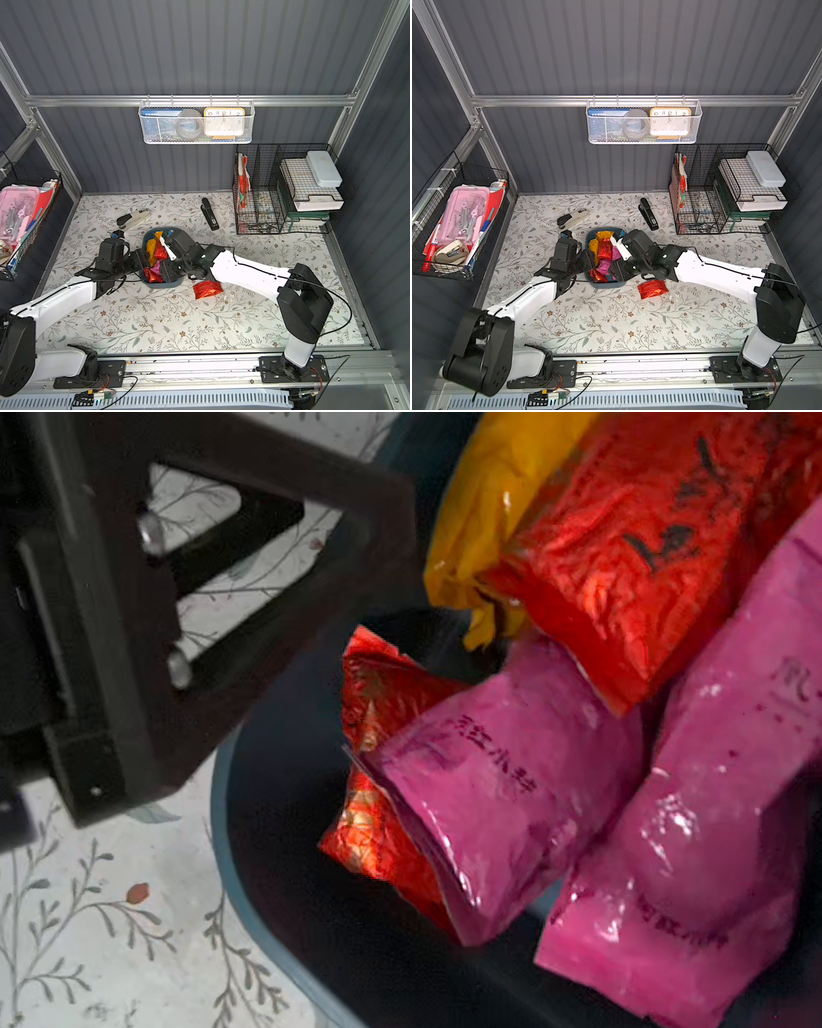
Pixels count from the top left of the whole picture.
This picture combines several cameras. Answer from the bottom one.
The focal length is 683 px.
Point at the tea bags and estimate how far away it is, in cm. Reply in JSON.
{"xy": [663, 531], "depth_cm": 16.3}
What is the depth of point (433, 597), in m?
0.194
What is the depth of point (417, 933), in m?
0.223
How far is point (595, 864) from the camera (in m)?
0.175
